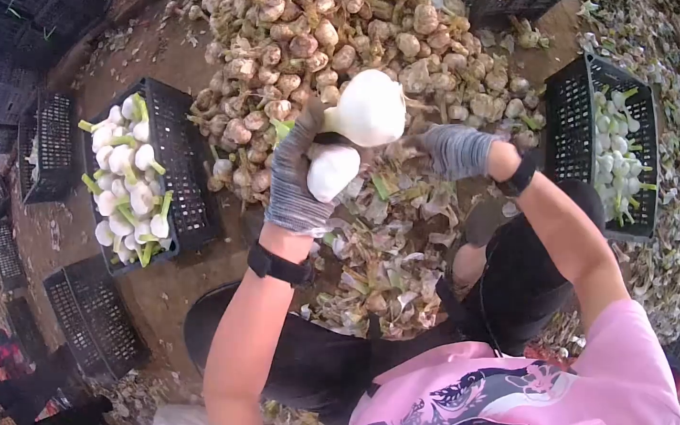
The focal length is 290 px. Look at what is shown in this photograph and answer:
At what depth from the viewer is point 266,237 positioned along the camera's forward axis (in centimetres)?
28.5

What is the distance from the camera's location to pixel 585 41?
1.942 ft

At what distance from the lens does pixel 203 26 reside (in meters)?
0.74

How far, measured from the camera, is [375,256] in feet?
2.37

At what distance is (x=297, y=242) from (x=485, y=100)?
577 mm

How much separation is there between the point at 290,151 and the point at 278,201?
4.8 cm

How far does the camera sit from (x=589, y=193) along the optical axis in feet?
1.55

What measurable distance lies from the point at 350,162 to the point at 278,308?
16.4 centimetres

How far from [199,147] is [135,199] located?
26.3 cm

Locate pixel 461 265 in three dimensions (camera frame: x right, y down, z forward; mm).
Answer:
(291, 129, 658)

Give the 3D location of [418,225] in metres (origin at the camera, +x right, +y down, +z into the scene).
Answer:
(0.201, 0.034, 0.735)

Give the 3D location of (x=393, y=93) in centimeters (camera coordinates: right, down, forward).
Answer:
(4.4, -9.8, 22.6)

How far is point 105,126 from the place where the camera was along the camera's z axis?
1.845 feet

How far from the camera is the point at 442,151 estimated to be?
12.92 inches

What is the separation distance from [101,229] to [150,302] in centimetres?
38.8

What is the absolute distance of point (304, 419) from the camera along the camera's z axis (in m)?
0.73

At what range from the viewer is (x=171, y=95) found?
0.66 m
